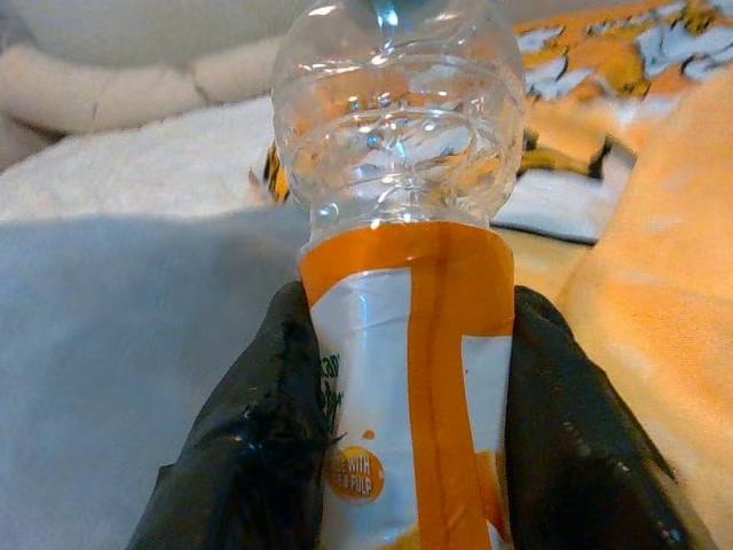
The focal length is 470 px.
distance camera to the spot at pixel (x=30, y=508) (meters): 0.118
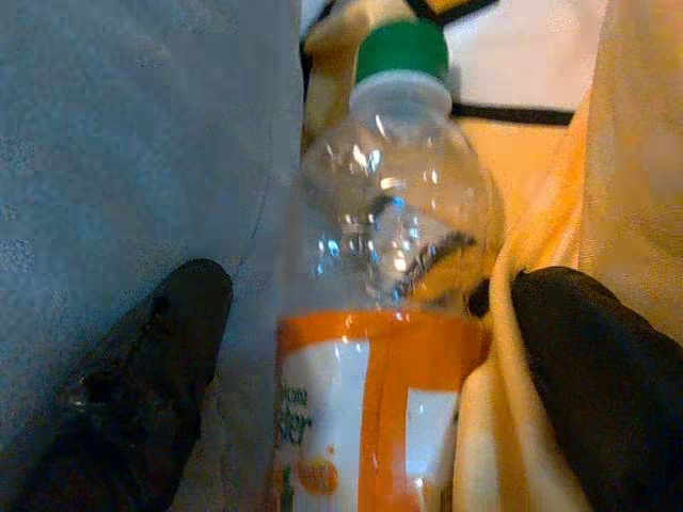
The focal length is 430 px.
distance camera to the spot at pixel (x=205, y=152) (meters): 0.099
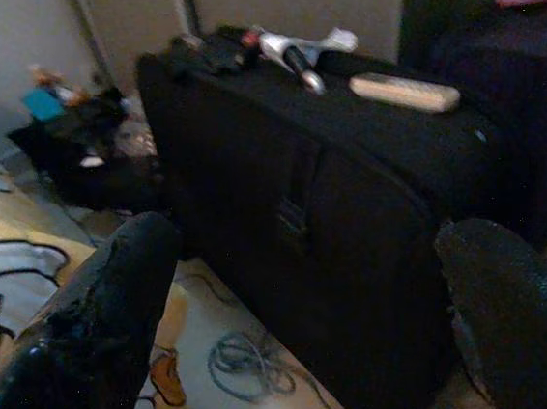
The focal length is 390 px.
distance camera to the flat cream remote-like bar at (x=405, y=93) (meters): 0.446
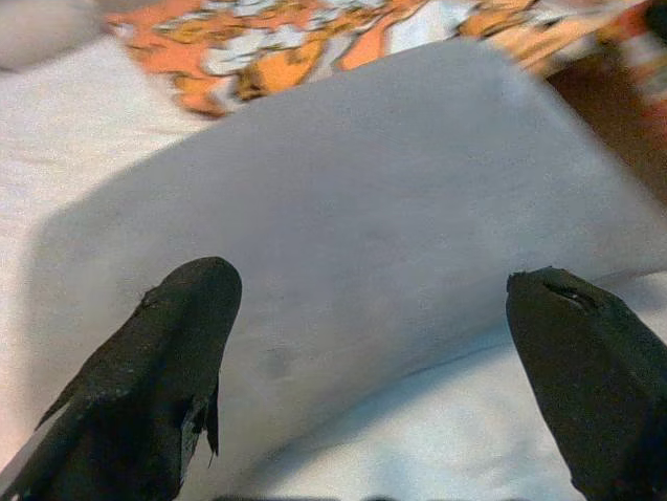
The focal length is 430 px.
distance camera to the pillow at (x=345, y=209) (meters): 0.223
